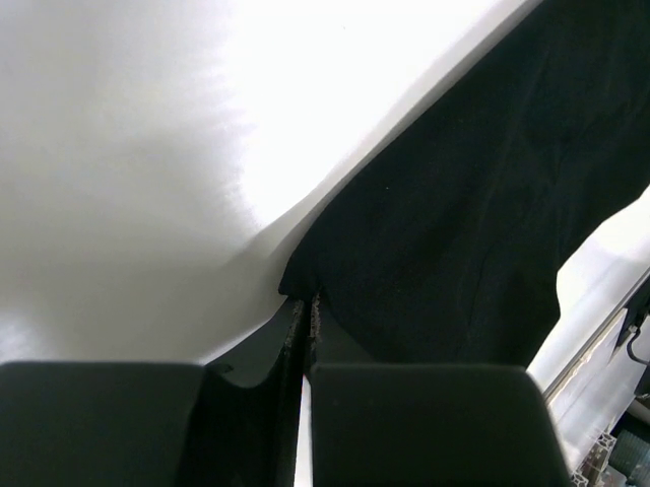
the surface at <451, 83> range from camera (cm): 15.6
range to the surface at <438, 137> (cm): 15.7
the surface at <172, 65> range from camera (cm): 9.6
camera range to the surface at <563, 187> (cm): 23.0
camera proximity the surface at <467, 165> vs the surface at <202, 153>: surface at <202, 153>
